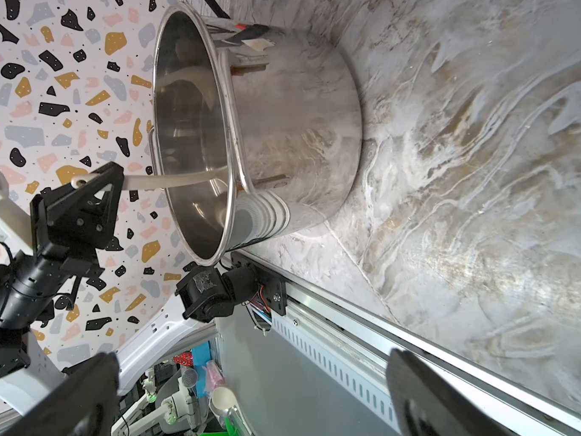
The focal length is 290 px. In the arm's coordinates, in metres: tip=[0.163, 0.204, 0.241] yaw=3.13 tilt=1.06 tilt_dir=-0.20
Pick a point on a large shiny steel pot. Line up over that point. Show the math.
Large shiny steel pot: at (257, 108)
Where the gripper would land: (535, 231)
Gap right in the picture ~ -0.152 m
Gap up in the picture ~ 0.077 m
Picture right, in the arm's axes = (cos(yaw), sin(yaw)) = (cos(3.13), sin(3.13)) = (-1.000, 0.012)
Picture up, in the arm's axes = (-sin(yaw), cos(yaw)) = (-0.012, -1.000)
Move = gap right * picture right + gap up * picture up = -0.152 * (-1.000, 0.012) + 0.077 * (-0.012, -1.000) = (0.151, -0.079) m
New position = tip + move = (0.163, 0.204) + (0.151, -0.079) = (0.314, 0.125) m
Length of the move = sqrt(0.151**2 + (-0.079)**2) = 0.170 m
Already lined up (within 0.02 m)? 0.170 >= 0.02, so no
